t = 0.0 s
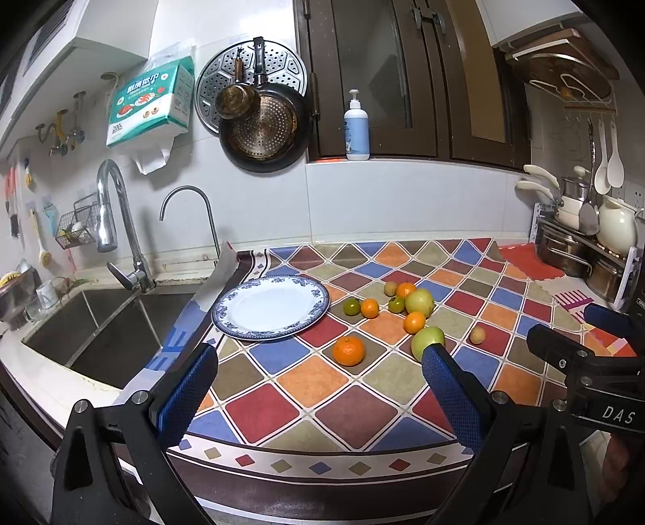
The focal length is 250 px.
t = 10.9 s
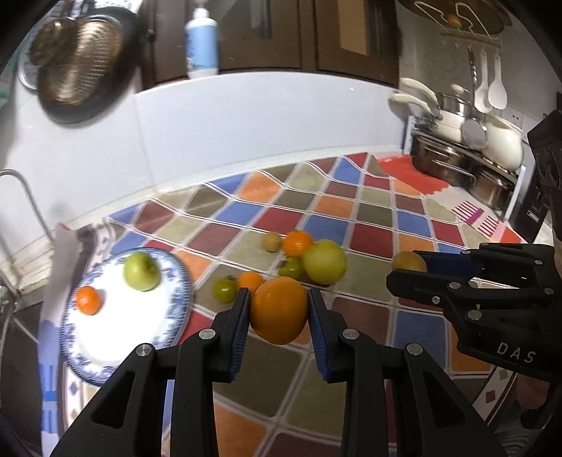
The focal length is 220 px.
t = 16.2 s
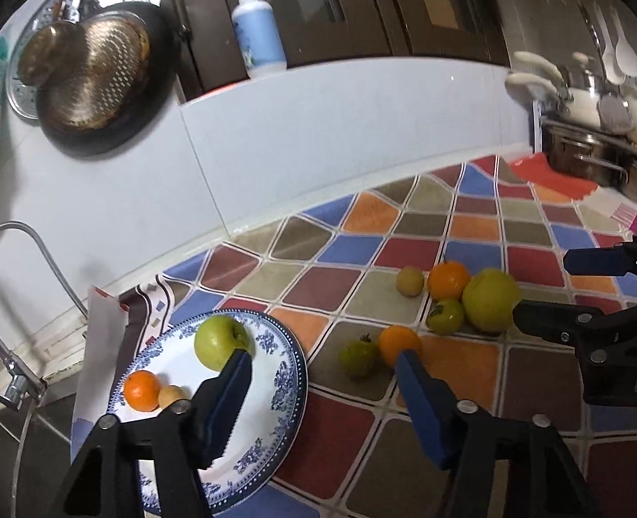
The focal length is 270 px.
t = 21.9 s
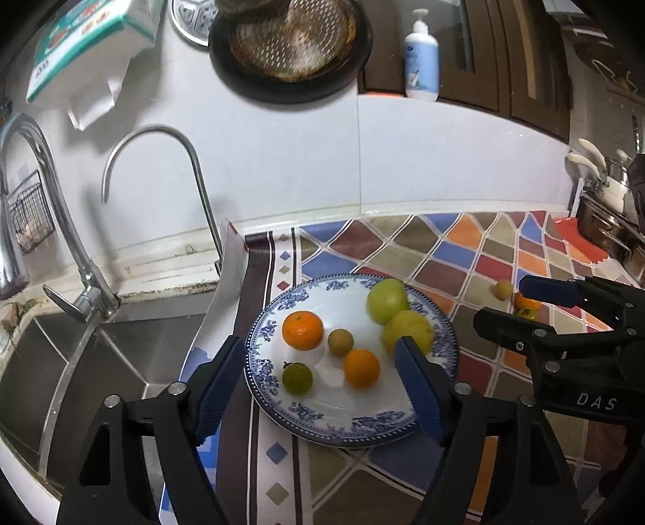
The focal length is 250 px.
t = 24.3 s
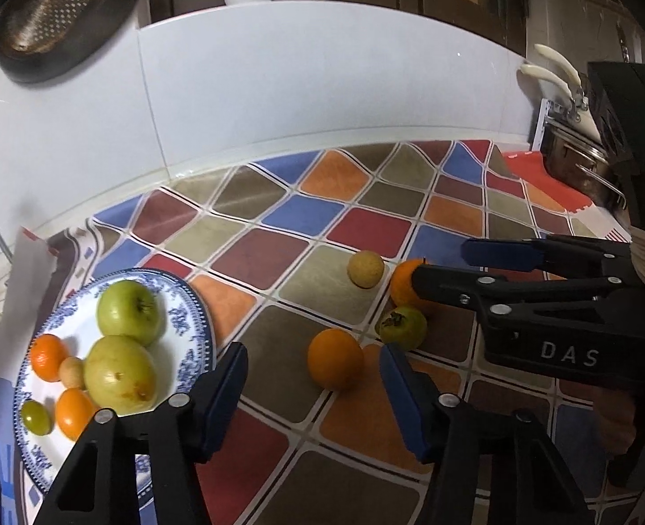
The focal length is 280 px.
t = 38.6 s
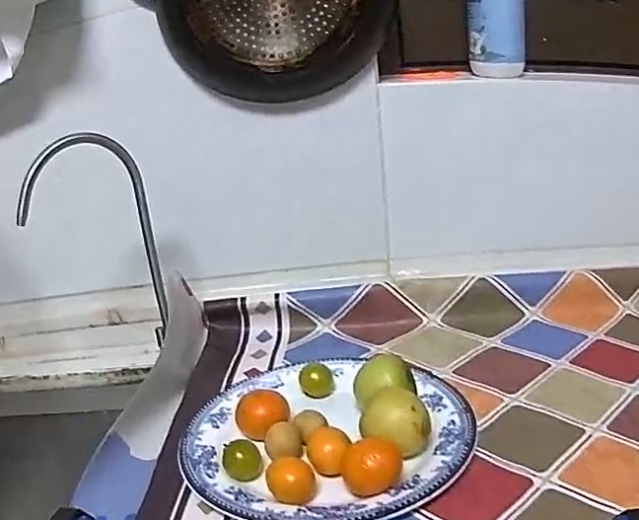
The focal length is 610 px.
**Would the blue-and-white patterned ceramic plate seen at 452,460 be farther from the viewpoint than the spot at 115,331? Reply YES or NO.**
NO

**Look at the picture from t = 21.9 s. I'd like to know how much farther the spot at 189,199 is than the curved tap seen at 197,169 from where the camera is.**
about 11.0 centimeters

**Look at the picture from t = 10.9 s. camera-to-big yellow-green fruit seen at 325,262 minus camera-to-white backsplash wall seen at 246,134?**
about -17.2 centimeters

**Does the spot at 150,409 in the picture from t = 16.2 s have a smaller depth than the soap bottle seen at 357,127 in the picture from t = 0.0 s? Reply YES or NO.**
YES

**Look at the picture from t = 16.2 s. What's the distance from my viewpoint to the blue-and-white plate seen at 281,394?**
about 18.2 centimeters

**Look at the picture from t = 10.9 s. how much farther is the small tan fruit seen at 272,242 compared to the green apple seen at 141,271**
about 6.5 centimeters

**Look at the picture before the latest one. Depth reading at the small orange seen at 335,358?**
about 13.8 centimeters

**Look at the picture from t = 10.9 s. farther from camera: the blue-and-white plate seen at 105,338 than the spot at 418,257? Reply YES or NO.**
YES

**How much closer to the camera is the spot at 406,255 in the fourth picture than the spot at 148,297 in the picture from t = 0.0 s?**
19.4 centimeters

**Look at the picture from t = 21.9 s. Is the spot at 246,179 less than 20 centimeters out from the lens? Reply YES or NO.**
NO

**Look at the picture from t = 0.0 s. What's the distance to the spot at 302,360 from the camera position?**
about 33.0 centimeters

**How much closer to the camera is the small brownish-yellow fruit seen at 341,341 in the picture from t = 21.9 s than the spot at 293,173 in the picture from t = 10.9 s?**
21.2 centimeters

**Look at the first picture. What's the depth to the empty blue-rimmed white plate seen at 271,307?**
about 45.7 centimeters

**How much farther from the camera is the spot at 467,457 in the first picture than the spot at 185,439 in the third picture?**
10.5 centimeters

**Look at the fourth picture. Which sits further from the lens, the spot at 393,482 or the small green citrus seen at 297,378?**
the small green citrus seen at 297,378

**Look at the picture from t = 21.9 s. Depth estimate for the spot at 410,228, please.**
about 40.7 centimeters

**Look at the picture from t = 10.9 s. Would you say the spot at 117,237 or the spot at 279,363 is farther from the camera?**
the spot at 117,237

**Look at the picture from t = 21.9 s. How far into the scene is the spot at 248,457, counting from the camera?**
about 16.1 centimeters

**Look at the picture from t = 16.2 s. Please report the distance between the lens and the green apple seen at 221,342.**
about 20.2 centimeters

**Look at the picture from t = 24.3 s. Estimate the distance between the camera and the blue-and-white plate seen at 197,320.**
about 17.3 centimeters

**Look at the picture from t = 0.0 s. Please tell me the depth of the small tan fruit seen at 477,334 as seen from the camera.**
about 30.6 centimeters

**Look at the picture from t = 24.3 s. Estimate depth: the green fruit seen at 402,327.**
about 15.3 centimeters

